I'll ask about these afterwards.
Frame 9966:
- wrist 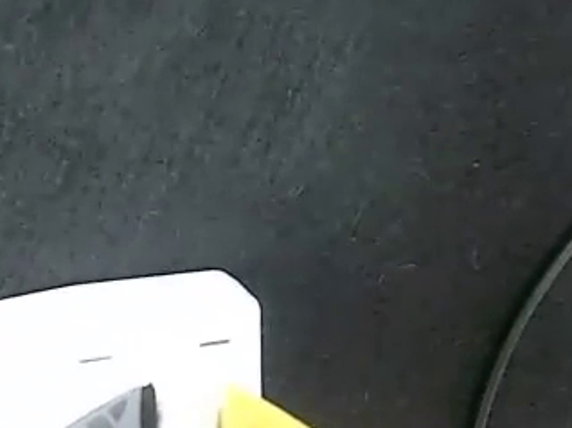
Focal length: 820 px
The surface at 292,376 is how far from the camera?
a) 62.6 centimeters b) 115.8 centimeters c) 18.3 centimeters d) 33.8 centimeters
c
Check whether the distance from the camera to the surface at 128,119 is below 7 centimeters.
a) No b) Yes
a
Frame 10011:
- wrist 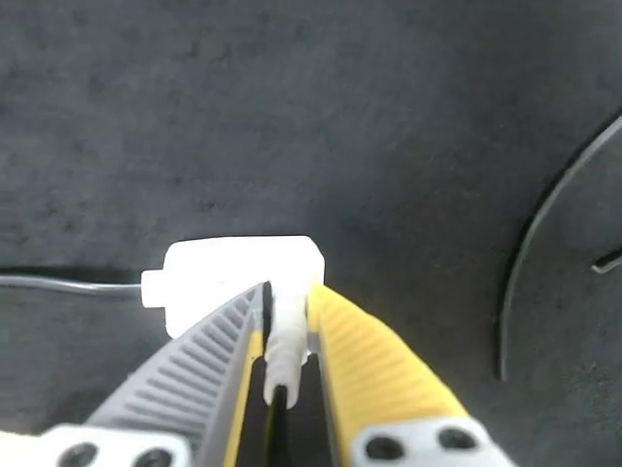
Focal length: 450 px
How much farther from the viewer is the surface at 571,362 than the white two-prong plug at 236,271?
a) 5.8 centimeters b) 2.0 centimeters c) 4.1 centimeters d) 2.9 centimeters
a
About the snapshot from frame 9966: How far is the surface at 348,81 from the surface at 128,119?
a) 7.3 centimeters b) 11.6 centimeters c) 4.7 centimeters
c
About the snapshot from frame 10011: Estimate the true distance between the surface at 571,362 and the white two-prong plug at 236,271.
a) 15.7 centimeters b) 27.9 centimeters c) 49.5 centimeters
a
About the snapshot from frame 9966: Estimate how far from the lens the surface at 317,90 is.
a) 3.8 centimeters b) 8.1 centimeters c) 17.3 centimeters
c
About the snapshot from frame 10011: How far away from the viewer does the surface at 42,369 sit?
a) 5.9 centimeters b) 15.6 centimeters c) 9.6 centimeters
b
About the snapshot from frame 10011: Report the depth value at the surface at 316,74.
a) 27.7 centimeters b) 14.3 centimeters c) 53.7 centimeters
b
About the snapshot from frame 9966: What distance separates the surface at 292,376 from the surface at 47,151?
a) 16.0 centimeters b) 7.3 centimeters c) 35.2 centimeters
b
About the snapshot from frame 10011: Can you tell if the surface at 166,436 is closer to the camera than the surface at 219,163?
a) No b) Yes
b
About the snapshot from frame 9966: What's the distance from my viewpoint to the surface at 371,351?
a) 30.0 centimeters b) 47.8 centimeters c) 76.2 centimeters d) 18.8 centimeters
d
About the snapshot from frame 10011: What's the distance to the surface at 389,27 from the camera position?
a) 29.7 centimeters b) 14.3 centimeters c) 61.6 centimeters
b
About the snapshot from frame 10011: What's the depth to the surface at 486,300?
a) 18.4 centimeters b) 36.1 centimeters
a
